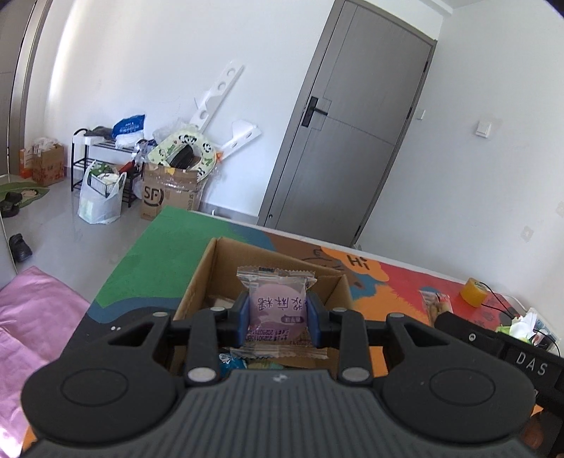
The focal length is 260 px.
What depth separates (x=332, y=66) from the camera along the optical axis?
152.5 cm

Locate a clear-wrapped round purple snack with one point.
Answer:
(277,310)

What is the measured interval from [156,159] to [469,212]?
1.766m

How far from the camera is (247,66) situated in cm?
149.7

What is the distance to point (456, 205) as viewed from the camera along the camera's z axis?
1148mm

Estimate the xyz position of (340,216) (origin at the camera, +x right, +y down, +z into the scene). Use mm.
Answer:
(496, -156, 2090)

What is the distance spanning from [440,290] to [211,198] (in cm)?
170.7

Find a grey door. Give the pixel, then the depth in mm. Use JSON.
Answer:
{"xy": [352, 140], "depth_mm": 1795}

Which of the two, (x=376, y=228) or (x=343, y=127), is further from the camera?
(x=376, y=228)

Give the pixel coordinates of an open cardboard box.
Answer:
(211, 267)

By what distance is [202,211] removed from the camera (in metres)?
1.956

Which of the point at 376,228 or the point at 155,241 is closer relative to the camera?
the point at 155,241

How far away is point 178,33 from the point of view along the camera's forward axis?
1325mm

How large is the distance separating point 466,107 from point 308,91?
1051 millimetres

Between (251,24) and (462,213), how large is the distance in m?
1.744

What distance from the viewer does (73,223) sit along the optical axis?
135.4cm

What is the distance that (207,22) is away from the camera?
4.289ft

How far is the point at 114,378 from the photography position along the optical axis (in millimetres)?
50

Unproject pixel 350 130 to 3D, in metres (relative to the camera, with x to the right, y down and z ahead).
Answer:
(0.517, -0.768, 1.757)

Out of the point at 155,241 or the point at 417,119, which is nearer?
the point at 155,241
